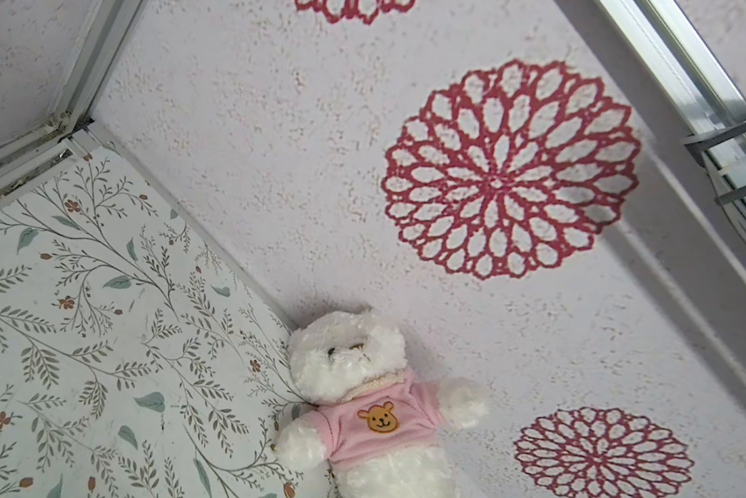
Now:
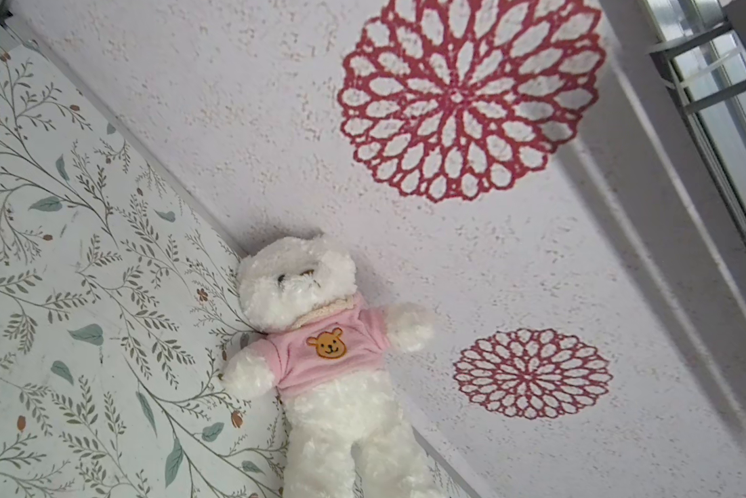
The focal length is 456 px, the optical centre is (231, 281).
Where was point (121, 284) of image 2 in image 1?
[181, 355]
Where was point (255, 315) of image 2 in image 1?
[306, 386]
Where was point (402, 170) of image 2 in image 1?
[447, 249]
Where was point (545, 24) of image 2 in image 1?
[576, 119]
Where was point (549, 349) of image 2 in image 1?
[617, 430]
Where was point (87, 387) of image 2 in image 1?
[150, 452]
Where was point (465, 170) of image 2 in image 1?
[510, 249]
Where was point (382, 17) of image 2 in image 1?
[420, 117]
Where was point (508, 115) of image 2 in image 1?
[549, 199]
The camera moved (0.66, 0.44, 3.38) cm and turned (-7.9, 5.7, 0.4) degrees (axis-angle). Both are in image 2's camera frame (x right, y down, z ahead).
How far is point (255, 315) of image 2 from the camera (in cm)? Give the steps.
Match in image 1: (306, 386)
Lens distortion: small
Without the rotation = (306, 386) rotated by (7.9, -5.7, -0.4) degrees = (259, 320)
Shift in y = 320 − 315 = 5 px, too small to triangulate
Depth ≈ 49.5 cm
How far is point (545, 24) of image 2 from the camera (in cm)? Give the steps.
Match in image 1: (576, 119)
Lens distortion: small, but non-square pixels can throw off triangulation
Depth ≈ 35.2 cm
